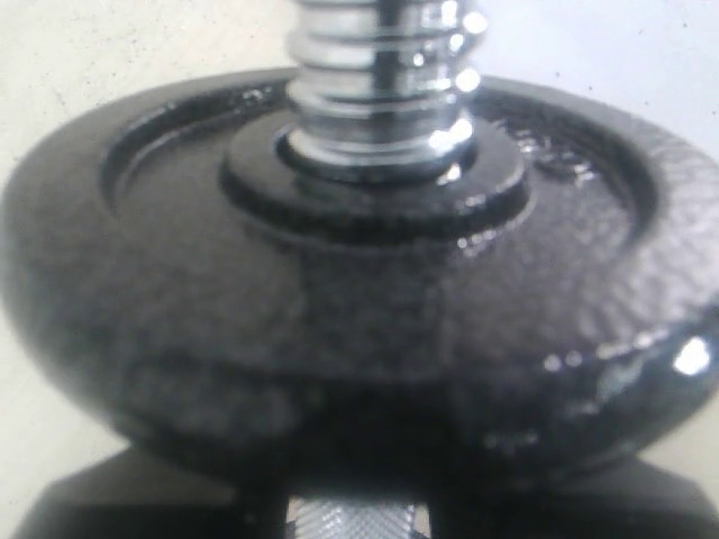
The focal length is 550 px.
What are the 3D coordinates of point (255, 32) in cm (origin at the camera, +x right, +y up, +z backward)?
(-4.1, 8.5, -22.2)

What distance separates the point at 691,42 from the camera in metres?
0.231

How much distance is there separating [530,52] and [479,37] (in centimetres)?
2.2

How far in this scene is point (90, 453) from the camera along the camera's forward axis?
21.3 centimetres

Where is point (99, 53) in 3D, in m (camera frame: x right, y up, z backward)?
(-0.100, 0.075, -0.218)

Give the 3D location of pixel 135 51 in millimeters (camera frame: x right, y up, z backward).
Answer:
(-87, 76, -219)

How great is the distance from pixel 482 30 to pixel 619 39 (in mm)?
57

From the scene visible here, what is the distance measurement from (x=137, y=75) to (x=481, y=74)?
0.448 ft

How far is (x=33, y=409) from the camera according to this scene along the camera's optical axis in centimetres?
21.2

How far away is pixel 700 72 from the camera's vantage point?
231 mm

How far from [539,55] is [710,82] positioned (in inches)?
2.84

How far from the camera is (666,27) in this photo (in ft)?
0.756

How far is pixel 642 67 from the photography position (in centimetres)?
23.0

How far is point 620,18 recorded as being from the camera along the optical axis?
230mm

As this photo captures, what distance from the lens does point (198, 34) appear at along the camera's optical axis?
0.221 metres

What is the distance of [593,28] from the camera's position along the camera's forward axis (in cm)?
22.9
